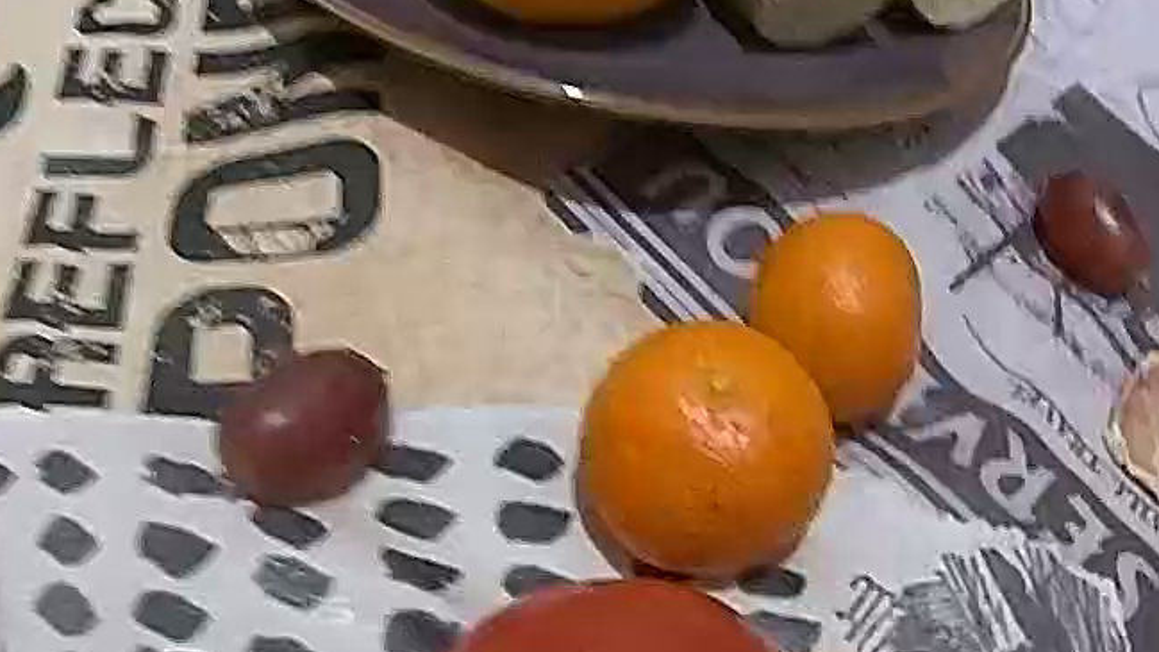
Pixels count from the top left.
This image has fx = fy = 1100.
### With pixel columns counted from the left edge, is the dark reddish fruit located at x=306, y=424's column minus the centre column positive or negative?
Negative.

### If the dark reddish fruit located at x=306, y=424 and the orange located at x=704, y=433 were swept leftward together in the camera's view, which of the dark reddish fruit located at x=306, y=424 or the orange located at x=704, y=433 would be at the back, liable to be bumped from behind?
The orange.

